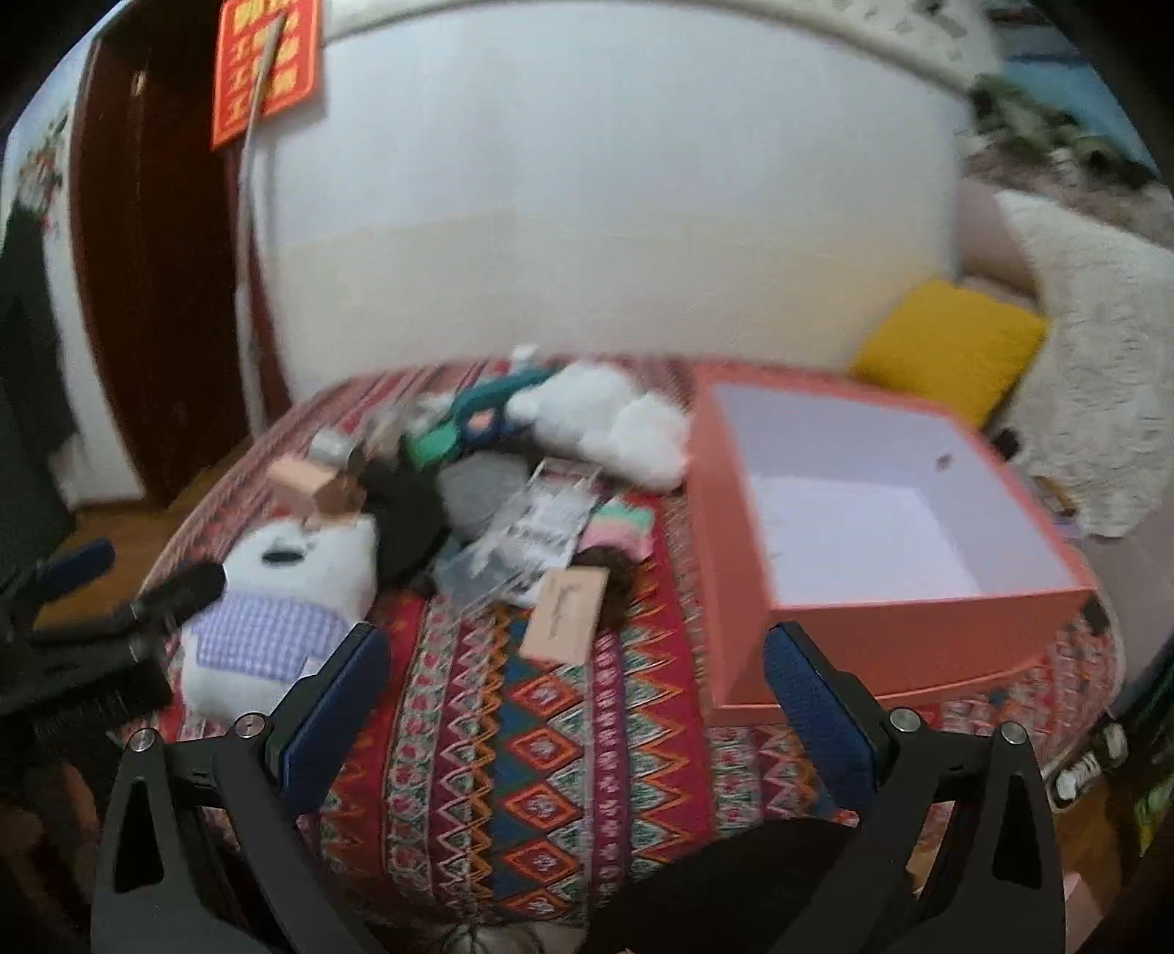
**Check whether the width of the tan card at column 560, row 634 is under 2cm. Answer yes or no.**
no

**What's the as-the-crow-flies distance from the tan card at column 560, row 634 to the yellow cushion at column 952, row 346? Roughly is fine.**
around 92cm

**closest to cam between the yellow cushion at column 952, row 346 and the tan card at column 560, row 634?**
the tan card

